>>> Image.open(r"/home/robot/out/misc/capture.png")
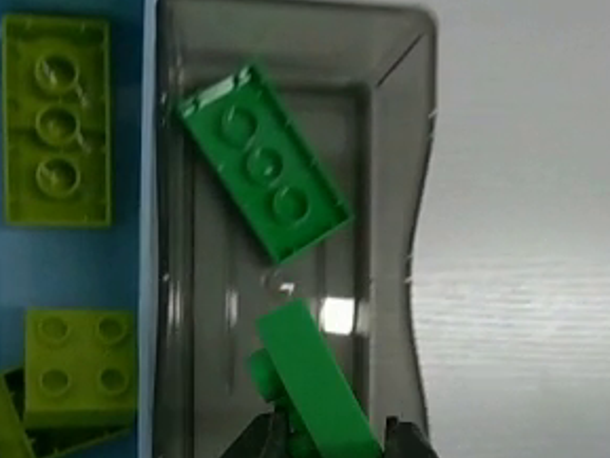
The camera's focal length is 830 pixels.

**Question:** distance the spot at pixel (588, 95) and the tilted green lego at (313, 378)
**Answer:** About 22.6 centimeters, straight-line.

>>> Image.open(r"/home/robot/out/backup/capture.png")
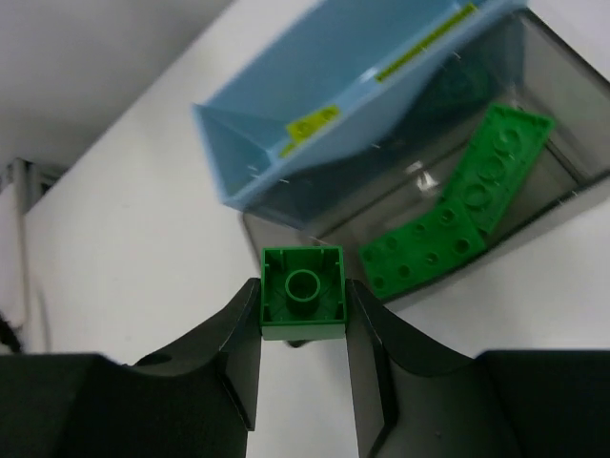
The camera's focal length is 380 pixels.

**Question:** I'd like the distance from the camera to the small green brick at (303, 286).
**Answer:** I'd estimate 14.6 centimeters.

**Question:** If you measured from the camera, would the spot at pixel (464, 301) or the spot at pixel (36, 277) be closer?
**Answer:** The nearer one is the spot at pixel (464, 301).

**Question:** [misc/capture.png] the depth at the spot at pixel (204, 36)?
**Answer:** It's 28.0 centimeters away.

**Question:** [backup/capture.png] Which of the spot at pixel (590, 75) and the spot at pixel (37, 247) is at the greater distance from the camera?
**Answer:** The farther one is the spot at pixel (37, 247).

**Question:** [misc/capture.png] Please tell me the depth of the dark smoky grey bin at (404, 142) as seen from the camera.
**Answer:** Somewhere near 31.1 centimeters.

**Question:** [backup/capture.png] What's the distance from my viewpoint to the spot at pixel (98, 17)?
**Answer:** 41.0 centimeters or so.

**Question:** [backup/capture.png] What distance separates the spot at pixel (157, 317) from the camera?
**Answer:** Maybe 30.7 centimeters.

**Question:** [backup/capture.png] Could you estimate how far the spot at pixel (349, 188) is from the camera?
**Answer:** Close to 23.3 centimeters.

